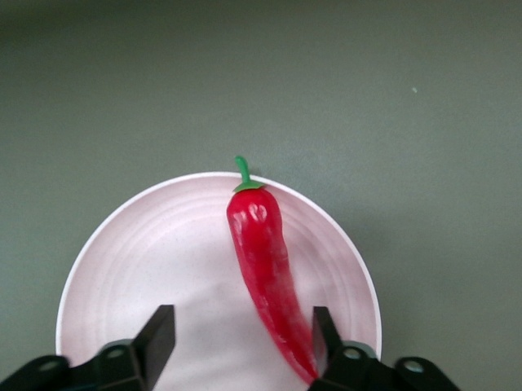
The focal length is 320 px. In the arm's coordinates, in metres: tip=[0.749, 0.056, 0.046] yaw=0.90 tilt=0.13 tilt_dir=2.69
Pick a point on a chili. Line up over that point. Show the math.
Chili: pixel (265, 265)
Where the gripper would land: (248, 300)
Gap right in the image ≈ 0.011 m
Gap up in the image ≈ 0.023 m
Image right, in the arm's axes = (cos(yaw), sin(yaw)) = (cos(0.90), sin(0.90)) = (0.622, 0.783)
Image up, in the arm's axes = (-sin(yaw), cos(yaw)) = (-0.783, 0.622)
Move = gap right · image right + gap up · image up = 0.011 · (0.622, 0.783) + 0.023 · (-0.783, 0.622) = (-0.011, 0.023) m
Goal = tip + move = (0.749, 0.056) + (-0.011, 0.023) = (0.738, 0.079) m
Distance to move = √((-0.011)² + 0.023²) = 0.025 m
Lined up to begin with (within 0.02 m)? 0.025 ≥ 0.02, so no
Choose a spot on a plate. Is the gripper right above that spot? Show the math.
Plate: pixel (156, 244)
Where the gripper would land: (248, 300)
Gap right in the image ≈ -0.064 m
Gap up in the image ≈ 0.034 m
Image right, in the arm's axes = (cos(yaw), sin(yaw)) = (cos(0.90), sin(0.90)) = (0.622, 0.783)
Image up, in the arm's axes = (-sin(yaw), cos(yaw)) = (-0.783, 0.622)
Move = gap right · image right + gap up · image up = -0.064 · (0.622, 0.783) + 0.034 · (-0.783, 0.622) = (-0.066, -0.029) m
Goal = tip + move = (0.749, 0.056) + (-0.066, -0.029) = (0.683, 0.027) m
Distance to move = √((-0.066)² + (-0.029)²) = 0.072 m
Lined up (within 0.02 m)? 0.072 ≥ 0.02, so no
